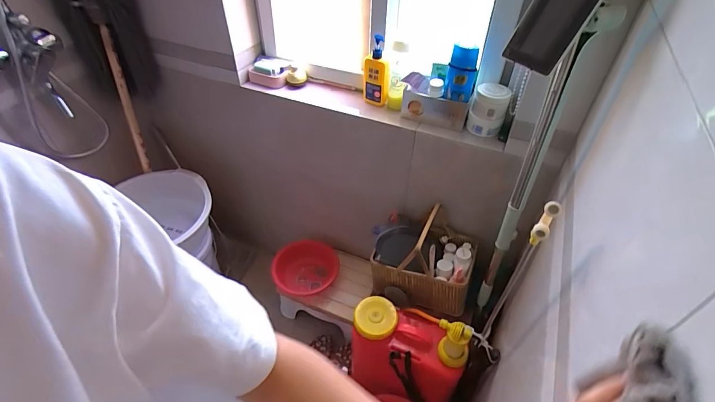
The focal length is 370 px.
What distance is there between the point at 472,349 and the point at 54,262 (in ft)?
3.853

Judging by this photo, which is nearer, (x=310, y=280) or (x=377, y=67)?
(x=377, y=67)

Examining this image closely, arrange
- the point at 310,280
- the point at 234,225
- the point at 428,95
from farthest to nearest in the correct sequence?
the point at 234,225, the point at 310,280, the point at 428,95

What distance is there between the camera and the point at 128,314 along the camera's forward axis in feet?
0.785

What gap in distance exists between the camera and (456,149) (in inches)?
41.75

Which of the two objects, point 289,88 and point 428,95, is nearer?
point 428,95

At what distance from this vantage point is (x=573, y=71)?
0.690 meters

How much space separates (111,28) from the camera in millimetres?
1162

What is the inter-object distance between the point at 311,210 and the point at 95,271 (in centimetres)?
118.8

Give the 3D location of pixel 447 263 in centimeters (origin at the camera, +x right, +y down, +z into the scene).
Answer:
(28.1, 19.4, 117.0)

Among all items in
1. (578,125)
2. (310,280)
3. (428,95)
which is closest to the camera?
(578,125)

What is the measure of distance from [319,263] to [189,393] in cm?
60.1

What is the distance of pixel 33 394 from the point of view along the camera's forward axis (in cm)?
20.3

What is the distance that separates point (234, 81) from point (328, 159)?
405 millimetres

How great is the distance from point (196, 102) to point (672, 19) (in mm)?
1311

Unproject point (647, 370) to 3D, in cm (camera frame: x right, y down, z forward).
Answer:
(20.6, 12.0, 26.8)

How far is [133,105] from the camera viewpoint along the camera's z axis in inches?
54.74

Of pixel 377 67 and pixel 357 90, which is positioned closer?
pixel 377 67

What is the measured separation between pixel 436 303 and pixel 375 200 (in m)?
0.389

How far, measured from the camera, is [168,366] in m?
0.268

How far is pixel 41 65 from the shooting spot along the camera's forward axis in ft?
3.456

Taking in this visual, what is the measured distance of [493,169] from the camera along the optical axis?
1.057 meters

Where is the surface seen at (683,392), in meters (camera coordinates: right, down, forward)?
(0.217, 0.127, 0.251)
